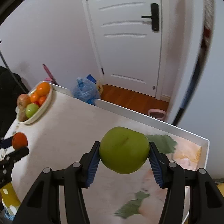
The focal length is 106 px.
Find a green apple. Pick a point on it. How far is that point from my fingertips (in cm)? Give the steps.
Where the fingertips would meet: pixel (124, 147), depth ≈ 12.9 cm
Green apple: pixel (124, 150), depth ≈ 8.9 cm
Ahead = object depth - fingertip depth = 8.9 - 12.9 = -4.0 cm
Right of the fingertips ≈ 0.0 cm
Down from the fingertips ≈ -0.8 cm
Total distance = √(ahead² + right² + down²) = √((-4.0)² + 0.0² + (-0.8)²) = 4.1 cm
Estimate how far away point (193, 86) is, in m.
0.175
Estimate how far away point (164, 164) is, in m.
0.076
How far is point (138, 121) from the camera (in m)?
0.220
